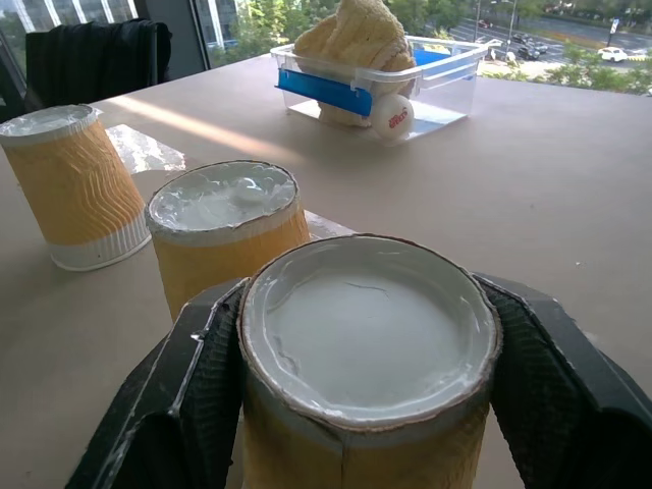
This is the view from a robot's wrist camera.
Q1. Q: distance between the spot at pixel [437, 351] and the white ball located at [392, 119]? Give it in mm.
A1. 326 mm

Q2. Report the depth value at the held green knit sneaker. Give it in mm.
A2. no held green knit sneaker visible

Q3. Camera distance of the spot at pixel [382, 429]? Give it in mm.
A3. 64 mm

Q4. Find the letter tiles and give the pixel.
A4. not in the image

